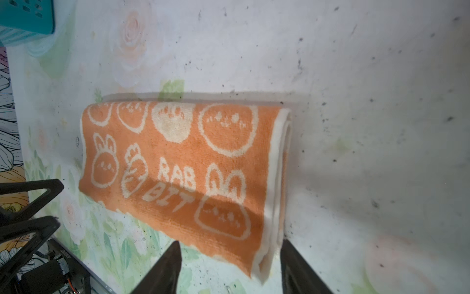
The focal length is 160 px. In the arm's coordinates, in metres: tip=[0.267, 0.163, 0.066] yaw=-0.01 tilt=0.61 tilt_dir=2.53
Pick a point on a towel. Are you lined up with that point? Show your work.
Towel: at (185, 165)
Where the gripper would land if lowered vertically: (251, 222)
Offset right in the picture ≈ -0.066 m
Offset up in the picture ≈ 0.033 m
Picture right, in the arm's axes = (cos(yaw), sin(yaw)) = (cos(-0.01), sin(-0.01)) = (1.000, -0.010)
Picture up, in the arm's axes = (-sin(yaw), cos(yaw)) = (0.010, 1.000)
Move = offset right * picture right + offset up * picture up = -0.066 * (1.000, -0.010) + 0.033 * (0.010, 1.000) = (-0.066, 0.034) m
Target = tip + move = (0.267, 0.163) + (-0.066, 0.034) = (0.201, 0.197) m
Distance to move = sqrt((-0.066)^2 + 0.034^2) = 0.074 m
Lined up (within 0.02 m)? 0.074 >= 0.02, so no
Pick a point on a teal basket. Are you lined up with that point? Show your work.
Teal basket: at (33, 28)
Where the gripper would land if lowered vertically: (251, 222)
Offset right in the picture ≈ -0.364 m
Offset up in the picture ≈ 0.214 m
Picture right, in the arm's axes = (cos(yaw), sin(yaw)) = (cos(-0.01), sin(-0.01)) = (1.000, -0.010)
Picture up, in the arm's axes = (-sin(yaw), cos(yaw)) = (0.010, 1.000)
Move = offset right * picture right + offset up * picture up = -0.364 * (1.000, -0.010) + 0.214 * (0.010, 1.000) = (-0.362, 0.218) m
Target = tip + move = (0.267, 0.163) + (-0.362, 0.218) = (-0.095, 0.381) m
Distance to move = sqrt((-0.362)^2 + 0.218^2) = 0.423 m
Lined up (within 0.02 m)? 0.423 >= 0.02, so no
